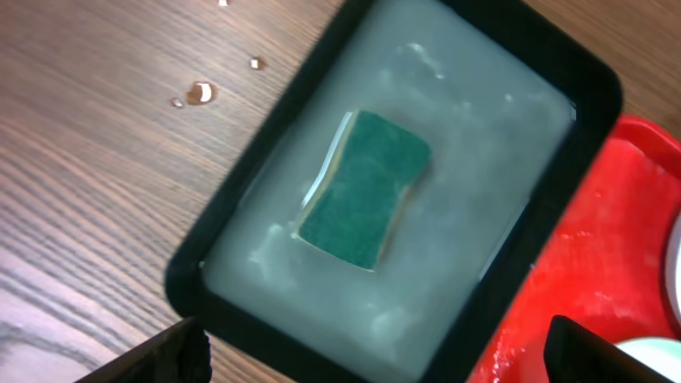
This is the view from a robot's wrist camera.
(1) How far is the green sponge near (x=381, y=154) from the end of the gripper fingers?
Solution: 15.6 centimeters.
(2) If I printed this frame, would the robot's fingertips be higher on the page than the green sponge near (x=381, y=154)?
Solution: No.
